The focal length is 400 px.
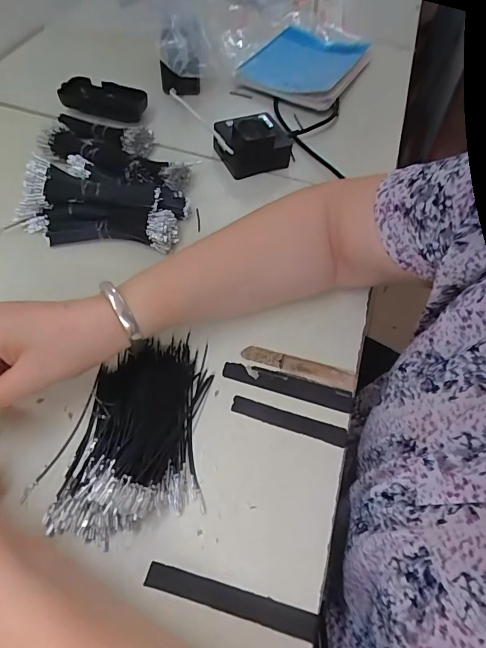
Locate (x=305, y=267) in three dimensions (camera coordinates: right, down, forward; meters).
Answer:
(0.058, -0.052, 0.367)

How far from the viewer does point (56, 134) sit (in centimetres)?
46.9

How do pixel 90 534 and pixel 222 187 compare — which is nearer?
pixel 90 534

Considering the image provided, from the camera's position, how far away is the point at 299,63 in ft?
1.955

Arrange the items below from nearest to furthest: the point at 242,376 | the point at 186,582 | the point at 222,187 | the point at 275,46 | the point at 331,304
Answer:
the point at 186,582
the point at 242,376
the point at 331,304
the point at 222,187
the point at 275,46

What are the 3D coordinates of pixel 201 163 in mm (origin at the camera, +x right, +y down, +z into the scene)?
(-50, -195, 480)

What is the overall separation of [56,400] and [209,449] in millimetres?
133

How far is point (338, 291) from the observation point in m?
0.394

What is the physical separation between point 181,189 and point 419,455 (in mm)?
357

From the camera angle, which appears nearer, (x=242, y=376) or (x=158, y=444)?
(x=158, y=444)

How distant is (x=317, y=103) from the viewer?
0.556m

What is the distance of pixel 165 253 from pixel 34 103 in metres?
0.346

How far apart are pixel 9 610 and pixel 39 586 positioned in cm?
1.5

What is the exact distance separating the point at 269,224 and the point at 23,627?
315 millimetres

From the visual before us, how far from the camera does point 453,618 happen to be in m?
0.209

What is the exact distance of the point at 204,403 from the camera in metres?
0.334

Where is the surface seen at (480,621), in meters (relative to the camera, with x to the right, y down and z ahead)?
(0.116, 0.146, 0.195)

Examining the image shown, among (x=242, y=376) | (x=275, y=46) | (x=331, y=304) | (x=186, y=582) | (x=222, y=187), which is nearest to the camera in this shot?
(x=186, y=582)

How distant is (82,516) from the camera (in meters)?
0.274

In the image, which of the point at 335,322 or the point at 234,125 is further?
the point at 234,125

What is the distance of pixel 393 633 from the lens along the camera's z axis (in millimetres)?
247

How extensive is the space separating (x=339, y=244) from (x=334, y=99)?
12.46 inches

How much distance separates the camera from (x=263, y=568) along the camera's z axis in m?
0.277
